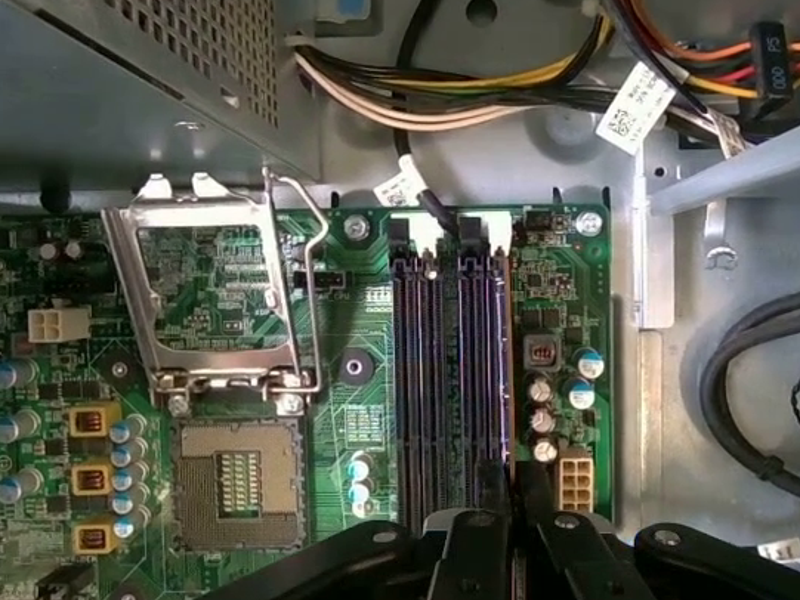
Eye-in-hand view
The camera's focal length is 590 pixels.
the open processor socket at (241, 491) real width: 4.0 cm
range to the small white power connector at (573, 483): 17.2 cm
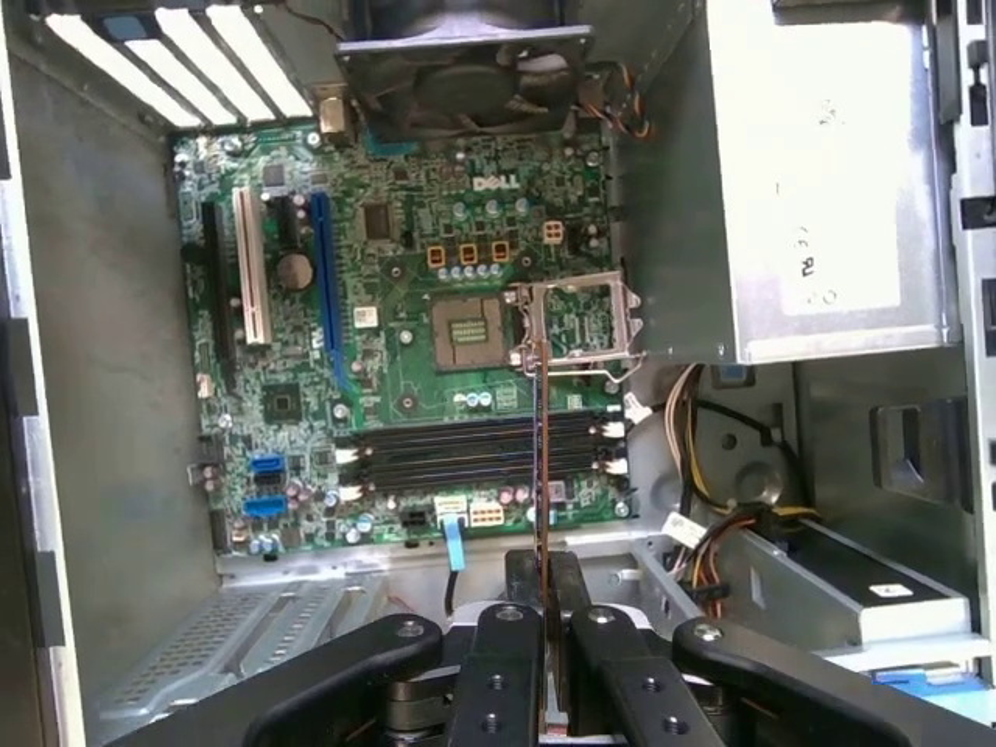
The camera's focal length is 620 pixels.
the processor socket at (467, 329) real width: 4.0 cm
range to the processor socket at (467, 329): 35.2 cm
